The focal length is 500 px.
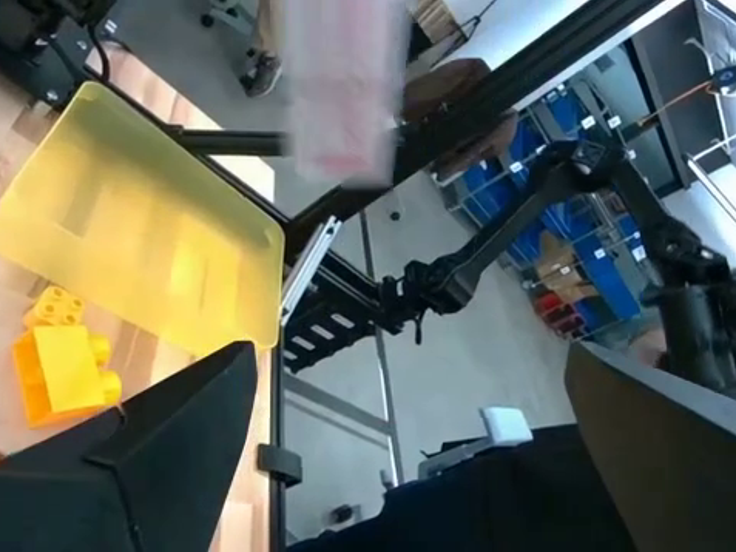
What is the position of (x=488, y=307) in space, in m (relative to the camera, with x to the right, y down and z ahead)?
(1.105, 0.290, 4.587)

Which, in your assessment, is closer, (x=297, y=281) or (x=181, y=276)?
(x=181, y=276)

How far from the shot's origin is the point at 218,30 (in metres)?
2.93

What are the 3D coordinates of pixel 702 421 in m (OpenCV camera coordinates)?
(0.046, 0.020, 0.068)

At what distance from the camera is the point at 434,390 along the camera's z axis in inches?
113.06

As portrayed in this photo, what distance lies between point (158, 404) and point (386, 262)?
120.10 inches

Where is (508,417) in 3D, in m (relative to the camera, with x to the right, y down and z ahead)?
(0.363, 0.365, 1.284)

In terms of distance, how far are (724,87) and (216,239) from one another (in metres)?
5.52

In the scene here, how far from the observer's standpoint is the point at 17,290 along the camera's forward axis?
0.38 meters

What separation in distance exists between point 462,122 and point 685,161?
543.1cm

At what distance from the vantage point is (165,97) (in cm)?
66.6

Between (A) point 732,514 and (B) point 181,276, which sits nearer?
(A) point 732,514

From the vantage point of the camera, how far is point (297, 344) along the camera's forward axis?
0.82m

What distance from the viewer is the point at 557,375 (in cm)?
541.7

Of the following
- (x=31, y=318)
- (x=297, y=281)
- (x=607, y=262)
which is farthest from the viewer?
(x=607, y=262)

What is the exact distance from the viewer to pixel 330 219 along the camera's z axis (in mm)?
646

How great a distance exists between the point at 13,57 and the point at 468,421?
9.656 ft

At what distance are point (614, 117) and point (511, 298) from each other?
79.10 inches

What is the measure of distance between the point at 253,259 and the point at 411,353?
92.82 inches

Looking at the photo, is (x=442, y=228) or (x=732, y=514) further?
(x=442, y=228)

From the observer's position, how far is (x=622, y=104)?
470.0 cm

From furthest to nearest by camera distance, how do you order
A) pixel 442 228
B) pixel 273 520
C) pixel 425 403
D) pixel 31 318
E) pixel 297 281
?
pixel 442 228 > pixel 425 403 > pixel 297 281 > pixel 273 520 > pixel 31 318

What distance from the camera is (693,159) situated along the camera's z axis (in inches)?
193.22
